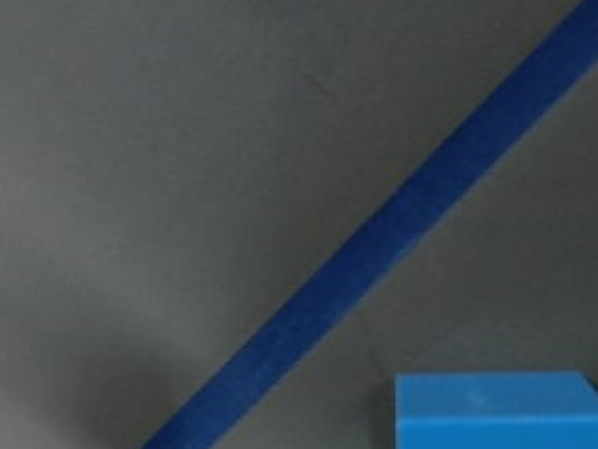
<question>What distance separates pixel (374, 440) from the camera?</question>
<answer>18.2 centimetres.</answer>
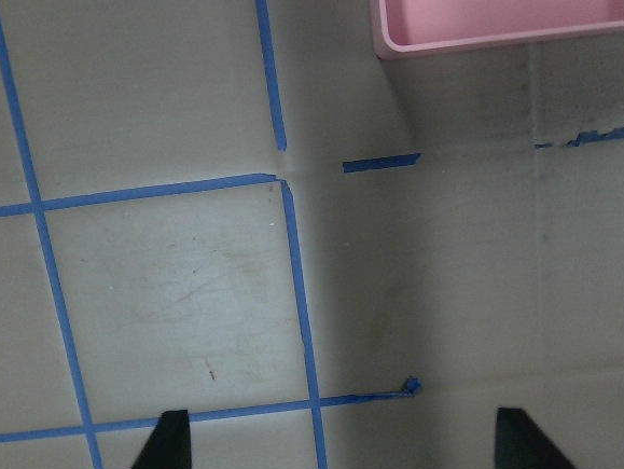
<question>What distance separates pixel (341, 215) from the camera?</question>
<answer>48.6 centimetres.</answer>
